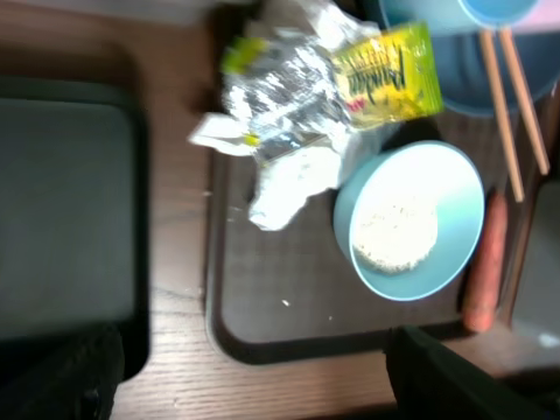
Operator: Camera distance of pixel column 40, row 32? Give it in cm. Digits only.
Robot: 21.4
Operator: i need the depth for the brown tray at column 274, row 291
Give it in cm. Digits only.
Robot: 30.8
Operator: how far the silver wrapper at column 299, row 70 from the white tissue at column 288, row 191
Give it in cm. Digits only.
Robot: 8.3
